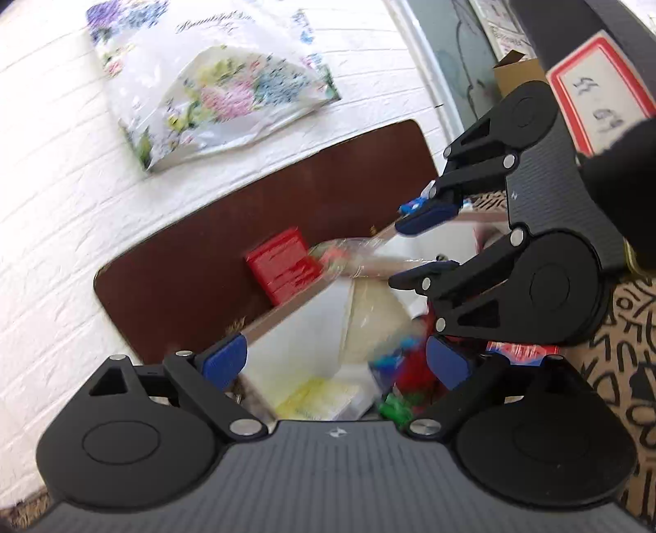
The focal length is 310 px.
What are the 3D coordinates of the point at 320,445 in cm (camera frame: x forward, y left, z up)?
(5.5, 0.3, -3.6)

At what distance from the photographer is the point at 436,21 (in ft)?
3.32

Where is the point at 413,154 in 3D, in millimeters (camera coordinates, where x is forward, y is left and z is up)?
(799, -215, 318)

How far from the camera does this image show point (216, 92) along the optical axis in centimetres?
44.4

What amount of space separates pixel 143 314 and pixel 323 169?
1.457 ft

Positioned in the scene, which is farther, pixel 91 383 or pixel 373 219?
pixel 373 219

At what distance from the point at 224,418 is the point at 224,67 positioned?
55.4cm

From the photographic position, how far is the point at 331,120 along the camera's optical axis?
0.67m

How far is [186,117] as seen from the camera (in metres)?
0.42

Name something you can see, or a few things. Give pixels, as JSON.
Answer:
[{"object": "clear plastic cup", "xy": [377, 323]}]

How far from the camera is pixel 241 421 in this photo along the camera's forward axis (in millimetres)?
62

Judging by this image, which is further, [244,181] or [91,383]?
[244,181]

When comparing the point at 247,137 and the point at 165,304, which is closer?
the point at 165,304

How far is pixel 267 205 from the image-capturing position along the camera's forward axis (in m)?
0.55

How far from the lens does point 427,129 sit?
90.5cm

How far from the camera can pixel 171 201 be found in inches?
18.07

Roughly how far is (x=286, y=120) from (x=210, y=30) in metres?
0.25

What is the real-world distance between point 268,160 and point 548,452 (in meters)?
0.61
